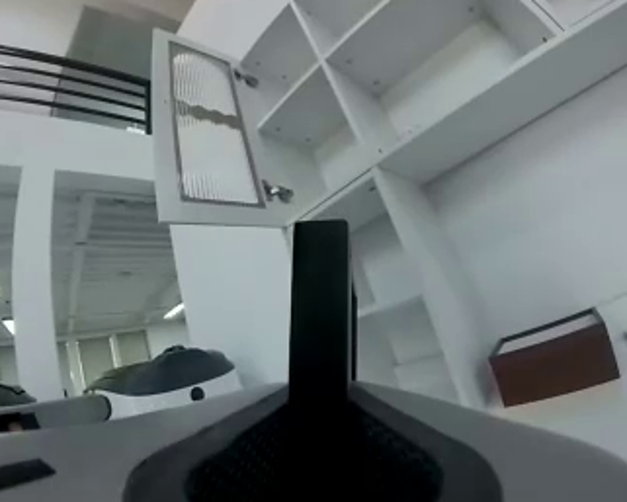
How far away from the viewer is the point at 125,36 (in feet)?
8.877

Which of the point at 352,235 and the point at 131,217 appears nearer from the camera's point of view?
the point at 352,235

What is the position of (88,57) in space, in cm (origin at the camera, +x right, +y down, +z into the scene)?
(-251.9, -211.9, 245.5)

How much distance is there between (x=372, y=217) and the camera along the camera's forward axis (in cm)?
79.5

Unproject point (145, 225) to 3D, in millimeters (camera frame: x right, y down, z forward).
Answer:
(-1689, -245, 2741)

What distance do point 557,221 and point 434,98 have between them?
432mm

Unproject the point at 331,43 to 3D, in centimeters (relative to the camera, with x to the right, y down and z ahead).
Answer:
(4.7, -58.9, 73.0)

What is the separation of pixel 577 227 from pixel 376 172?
0.445 meters

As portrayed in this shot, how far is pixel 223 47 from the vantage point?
4.776ft

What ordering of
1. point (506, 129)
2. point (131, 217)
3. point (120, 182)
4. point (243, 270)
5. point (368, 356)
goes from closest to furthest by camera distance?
1. point (506, 129)
2. point (368, 356)
3. point (243, 270)
4. point (120, 182)
5. point (131, 217)

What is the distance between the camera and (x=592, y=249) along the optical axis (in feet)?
1.527

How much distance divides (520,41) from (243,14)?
4.835ft

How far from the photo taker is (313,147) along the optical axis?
3.146 feet

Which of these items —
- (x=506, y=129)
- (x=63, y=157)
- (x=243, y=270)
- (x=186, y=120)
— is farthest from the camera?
(x=63, y=157)

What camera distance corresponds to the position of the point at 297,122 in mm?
824

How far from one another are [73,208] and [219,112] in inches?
83.44

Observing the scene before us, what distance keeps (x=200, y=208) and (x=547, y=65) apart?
69.3 cm

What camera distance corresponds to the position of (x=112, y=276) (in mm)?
3600

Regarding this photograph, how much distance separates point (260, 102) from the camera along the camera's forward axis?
0.874 meters

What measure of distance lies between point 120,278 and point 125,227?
157.1 centimetres

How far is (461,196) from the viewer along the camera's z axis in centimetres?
65.9

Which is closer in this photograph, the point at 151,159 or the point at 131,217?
the point at 151,159

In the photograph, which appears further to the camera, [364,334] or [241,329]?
[241,329]
